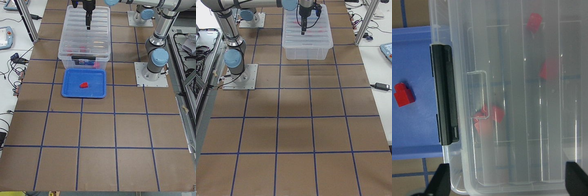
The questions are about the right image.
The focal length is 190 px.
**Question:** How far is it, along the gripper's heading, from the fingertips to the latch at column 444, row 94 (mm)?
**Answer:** approx. 166 mm

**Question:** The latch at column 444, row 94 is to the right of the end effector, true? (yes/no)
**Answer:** no

